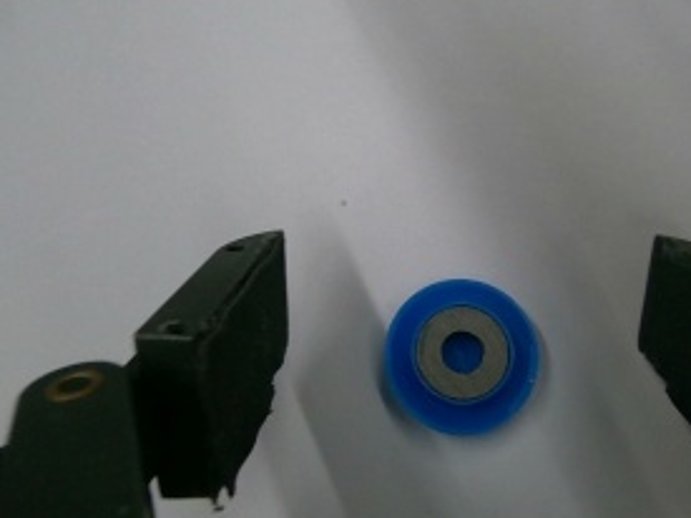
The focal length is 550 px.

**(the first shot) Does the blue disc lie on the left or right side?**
right

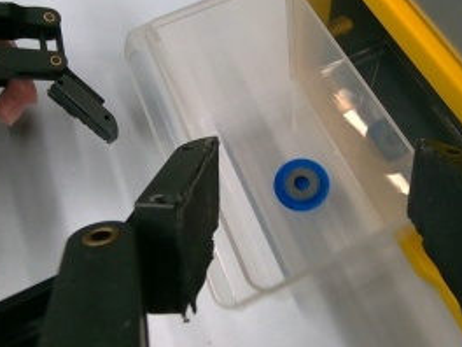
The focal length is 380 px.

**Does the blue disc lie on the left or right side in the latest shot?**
right

